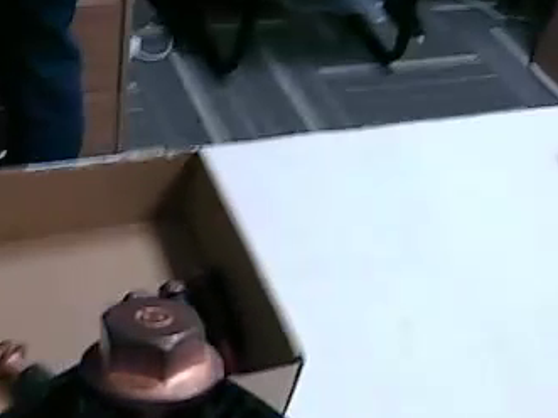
### what's the real distance the spot at x=535, y=302 to the spot at x=370, y=248
In centimeters, please.
9.9 centimetres

### Which is at less depth: the spot at x=508, y=381 or the spot at x=149, y=415?
the spot at x=149, y=415

### Seen from the camera, which is farther off, the spot at x=324, y=128 or the spot at x=177, y=182?
the spot at x=324, y=128

### Tell which is farther away: the spot at x=535, y=302 or the spot at x=456, y=88.
the spot at x=456, y=88

### Give me the range from the camera to the spot at x=370, y=248. In centimeters, please.
47.8 centimetres

### How far is the spot at x=456, y=88 away from the spot at x=177, y=182 (centimeters)?
163.8 centimetres

